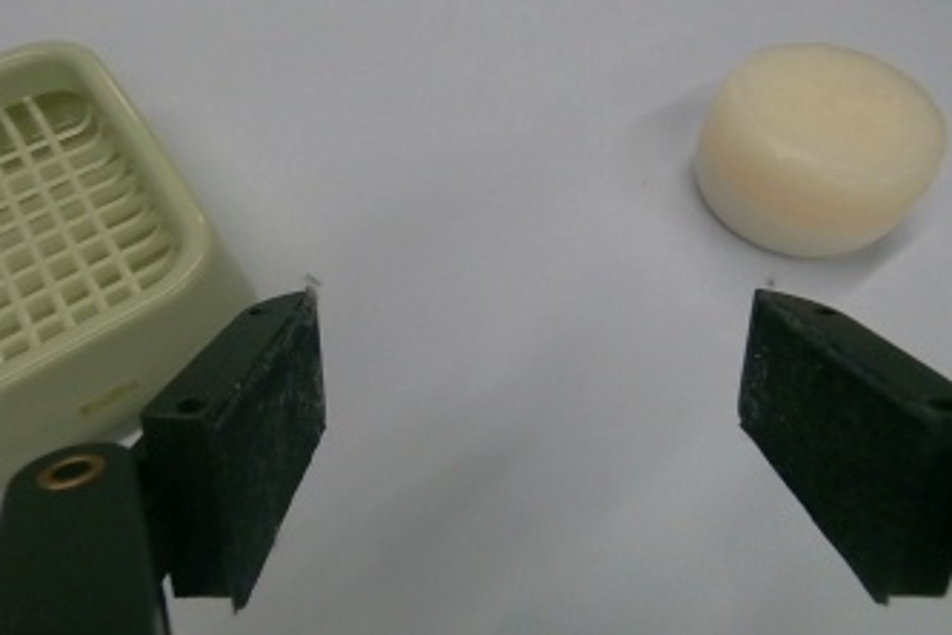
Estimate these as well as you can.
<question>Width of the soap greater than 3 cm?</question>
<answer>Yep</answer>
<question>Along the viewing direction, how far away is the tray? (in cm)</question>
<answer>17</answer>
